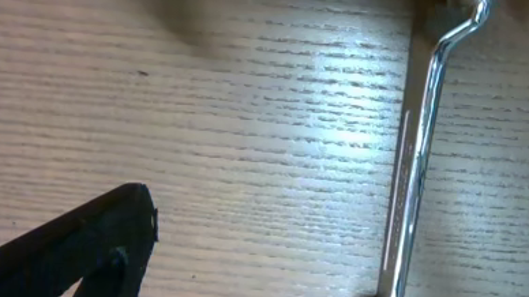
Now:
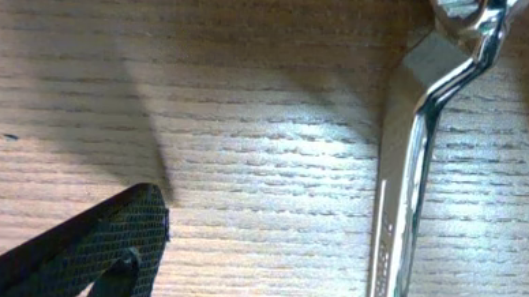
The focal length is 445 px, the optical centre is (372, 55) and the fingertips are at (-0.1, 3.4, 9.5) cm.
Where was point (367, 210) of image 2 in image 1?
[393, 145]
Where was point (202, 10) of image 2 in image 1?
out of view
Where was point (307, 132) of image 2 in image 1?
[352, 79]
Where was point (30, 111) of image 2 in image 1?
[160, 54]
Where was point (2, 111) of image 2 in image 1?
[140, 53]
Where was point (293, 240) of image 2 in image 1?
[335, 168]
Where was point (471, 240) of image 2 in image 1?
[469, 175]
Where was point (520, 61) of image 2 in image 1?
[505, 32]
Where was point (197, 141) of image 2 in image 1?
[273, 82]
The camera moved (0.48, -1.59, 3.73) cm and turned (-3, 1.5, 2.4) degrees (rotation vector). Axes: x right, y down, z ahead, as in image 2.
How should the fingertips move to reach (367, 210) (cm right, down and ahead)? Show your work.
Same point in image 1: (393, 145)
Lens distortion: small
Without the rotation = (393, 145) rotated by (3, -1.5, -2.4) degrees = (384, 120)
Shift in y = 120 - 210 = -90 px
Pixels from centre = 120 - 55 = 65 px
Depth = (focal length × move down - pixels from centre × move ahead) / shift = (445 × (-1.59) - 65 × 3.73) / (-90) = (-707.55 - 242.45) / (-90) = -950 / (-90) = 10.6 cm
Right of the camera = (x - centre x) × depth / focal length = (367 - 372) × 10.6 / 445 = -0.1 cm
Down from the camera = (y - centre y) × depth / focal length = (210 - 55) × 10.6 / 445 = 3.7 cm
From the fingertips = (right, down, depth) - fingertips = (-0.1, 3.7, 10.6) - (-0.1, 3.4, 9.5) = (0.0, 0.3, 1.1) cm
Between the fingers? maybe
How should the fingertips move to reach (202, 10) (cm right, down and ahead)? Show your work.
Same point in image 1: out of view, so can't triangulate
Estimated depth ≈ 8.3 cm
Right of the camera = (x - centre x) × depth / focal length = (202 - 372) × 8.3 / 445 = -3.2 cm
Down from the camera = (y - centre y) × depth / focal length = (10 - 55) × 8.3 / 445 = -0.8 cm
From the fingertips = (right, down, depth) - fingertips = (-3.2, -0.8, 8.3) - (-0.1, 3.4, 9.5) = (-3.1, -4.2, -1.2) cm
Between the fingers? no
